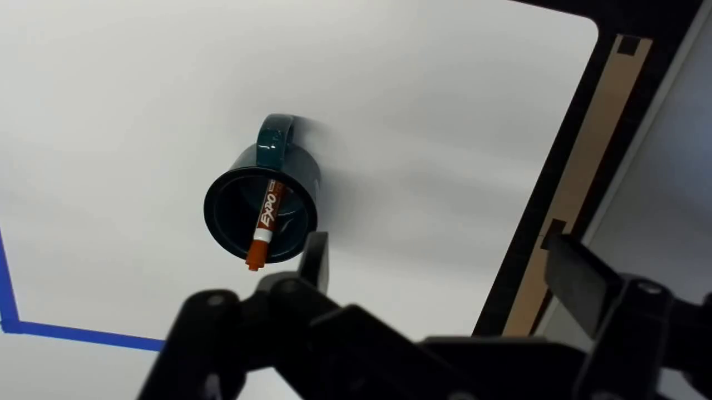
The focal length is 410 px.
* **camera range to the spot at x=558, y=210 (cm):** 137.5
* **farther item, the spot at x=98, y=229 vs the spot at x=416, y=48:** spot at x=98, y=229
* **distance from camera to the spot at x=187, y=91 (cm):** 41.7
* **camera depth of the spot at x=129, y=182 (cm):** 46.3
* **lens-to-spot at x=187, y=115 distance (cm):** 42.8
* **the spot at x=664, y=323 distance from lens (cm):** 9.2
